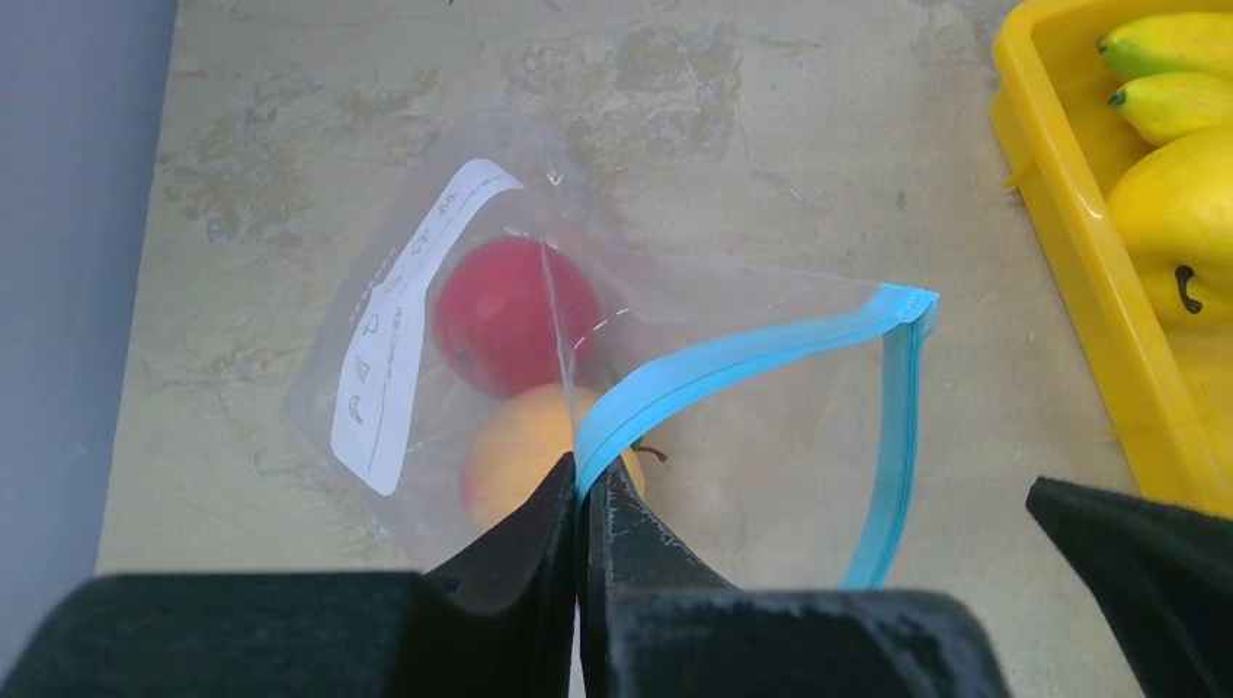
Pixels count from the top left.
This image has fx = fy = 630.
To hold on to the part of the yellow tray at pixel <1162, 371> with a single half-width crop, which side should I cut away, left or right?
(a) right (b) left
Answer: b
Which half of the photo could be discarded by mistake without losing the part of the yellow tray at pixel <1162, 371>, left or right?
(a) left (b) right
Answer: a
